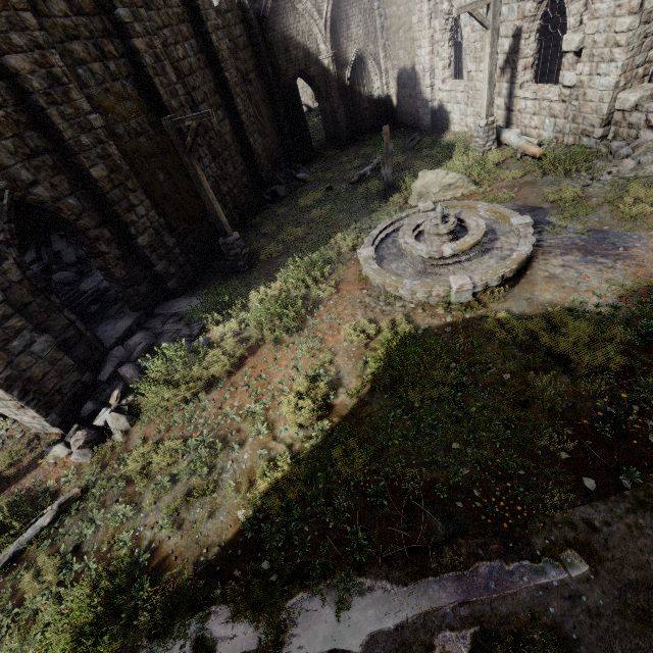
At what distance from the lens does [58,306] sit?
26.0 ft

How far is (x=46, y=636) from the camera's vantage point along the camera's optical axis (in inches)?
185

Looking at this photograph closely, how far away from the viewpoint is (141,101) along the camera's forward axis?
1048 centimetres

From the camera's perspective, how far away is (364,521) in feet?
15.3

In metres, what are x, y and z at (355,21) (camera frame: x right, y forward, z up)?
(1.69, 19.00, 17.72)

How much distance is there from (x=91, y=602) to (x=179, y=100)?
1388 cm

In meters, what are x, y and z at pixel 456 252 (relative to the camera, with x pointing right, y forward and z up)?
(2.99, 7.50, 1.70)

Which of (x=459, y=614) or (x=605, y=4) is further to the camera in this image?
(x=605, y=4)

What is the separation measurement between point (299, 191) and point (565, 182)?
37.8ft

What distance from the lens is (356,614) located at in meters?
3.92

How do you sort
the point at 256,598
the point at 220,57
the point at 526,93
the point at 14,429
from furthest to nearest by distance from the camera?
the point at 220,57, the point at 526,93, the point at 14,429, the point at 256,598

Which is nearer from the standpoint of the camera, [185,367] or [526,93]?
[185,367]

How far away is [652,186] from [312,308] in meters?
8.88

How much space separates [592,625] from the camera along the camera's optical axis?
3350 mm

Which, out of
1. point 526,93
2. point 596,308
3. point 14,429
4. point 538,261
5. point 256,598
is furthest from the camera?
point 526,93

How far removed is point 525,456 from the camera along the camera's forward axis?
4.68 metres

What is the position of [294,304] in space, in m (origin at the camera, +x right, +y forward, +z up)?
(-0.81, 8.23, 0.55)

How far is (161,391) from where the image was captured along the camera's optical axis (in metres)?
7.28

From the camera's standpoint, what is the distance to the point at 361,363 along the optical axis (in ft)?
22.1

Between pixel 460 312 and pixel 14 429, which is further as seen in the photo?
pixel 14 429

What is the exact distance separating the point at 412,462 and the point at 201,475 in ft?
12.1

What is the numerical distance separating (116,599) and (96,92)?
1184cm

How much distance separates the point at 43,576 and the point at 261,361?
16.7ft
